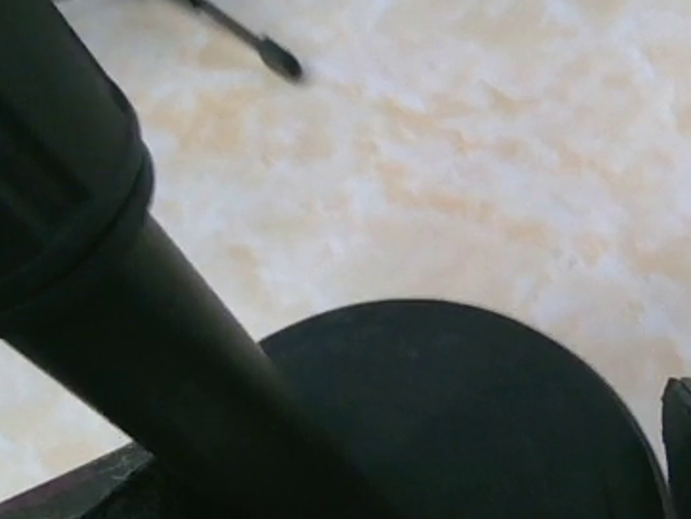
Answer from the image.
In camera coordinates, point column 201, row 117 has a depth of 40.1 cm.
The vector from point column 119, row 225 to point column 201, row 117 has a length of 33.3 cm.
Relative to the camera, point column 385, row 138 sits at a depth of 36.0 cm.
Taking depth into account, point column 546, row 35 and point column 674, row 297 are 14.3 cm apart.
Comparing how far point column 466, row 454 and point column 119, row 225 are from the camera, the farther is point column 466, row 454.
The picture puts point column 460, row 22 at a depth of 38.3 cm.
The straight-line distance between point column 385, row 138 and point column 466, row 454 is 23.6 cm.
